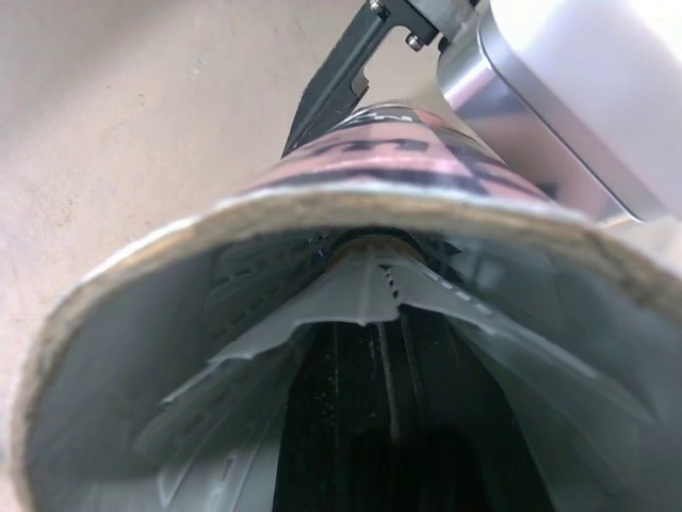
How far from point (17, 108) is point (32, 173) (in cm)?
2.4

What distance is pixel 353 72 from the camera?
0.120m

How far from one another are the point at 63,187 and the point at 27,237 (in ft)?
0.074

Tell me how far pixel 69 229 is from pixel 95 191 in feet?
0.057

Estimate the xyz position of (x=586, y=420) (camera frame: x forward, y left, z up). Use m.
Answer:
(0.061, -0.036, -0.024)

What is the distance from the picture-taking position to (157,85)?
0.162 meters

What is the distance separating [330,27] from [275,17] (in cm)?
2.3

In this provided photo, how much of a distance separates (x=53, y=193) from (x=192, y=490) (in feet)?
0.463

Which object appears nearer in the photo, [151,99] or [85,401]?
[85,401]

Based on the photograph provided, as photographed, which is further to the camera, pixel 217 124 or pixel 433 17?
pixel 217 124

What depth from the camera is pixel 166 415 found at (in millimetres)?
60

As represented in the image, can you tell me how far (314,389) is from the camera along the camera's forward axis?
0.198 feet

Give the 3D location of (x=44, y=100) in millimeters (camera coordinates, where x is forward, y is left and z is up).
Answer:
(154, 111, 58)

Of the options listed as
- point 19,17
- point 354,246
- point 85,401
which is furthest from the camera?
point 19,17

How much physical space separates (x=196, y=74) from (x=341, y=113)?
2.89 inches

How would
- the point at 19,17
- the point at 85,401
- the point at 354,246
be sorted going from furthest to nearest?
the point at 19,17
the point at 354,246
the point at 85,401

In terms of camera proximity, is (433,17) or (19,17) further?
(19,17)

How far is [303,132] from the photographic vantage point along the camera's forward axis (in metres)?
0.130

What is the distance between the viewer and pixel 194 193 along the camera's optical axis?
6.57 inches

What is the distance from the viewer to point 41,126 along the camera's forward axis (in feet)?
0.506

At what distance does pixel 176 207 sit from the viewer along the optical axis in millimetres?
166

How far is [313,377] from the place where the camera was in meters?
0.062

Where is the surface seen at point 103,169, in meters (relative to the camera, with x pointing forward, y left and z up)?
(0.159, 0.092, 0.033)
